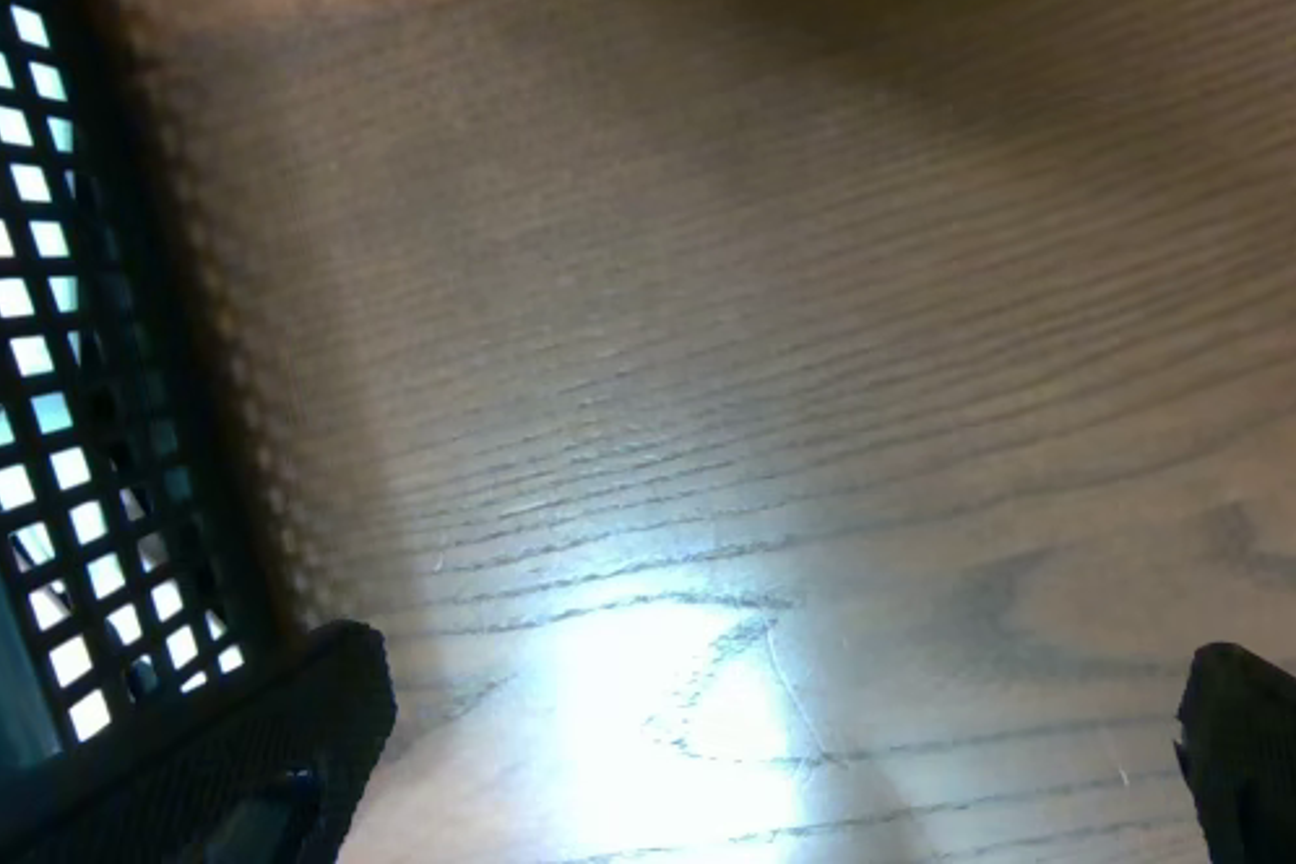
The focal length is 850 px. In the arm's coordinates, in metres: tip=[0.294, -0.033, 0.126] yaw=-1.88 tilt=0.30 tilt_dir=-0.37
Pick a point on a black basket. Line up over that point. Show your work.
Black basket: at (113, 607)
Spot straight below the gripper: (770, 452)
Gap right in the picture ~ -0.141 m
Gap up in the picture ~ -0.023 m
Picture right, in the arm's axes = (cos(yaw), sin(yaw)) = (cos(-1.88), sin(-1.88)) = (-0.304, -0.953)
Picture up, in the arm's axes = (-sin(yaw), cos(yaw)) = (0.953, -0.304)
Move = gap right * picture right + gap up * picture up = -0.141 * (-0.304, -0.953) + (-0.023) * (0.953, -0.304) = (0.021, 0.141) m
Target = tip + move = (0.294, -0.033) + (0.021, 0.141) = (0.315, 0.108) m
Length of the move = sqrt(0.021**2 + 0.141**2) = 0.143 m
Lined up before the move (within 0.02 m)? 0.143 >= 0.02, so no
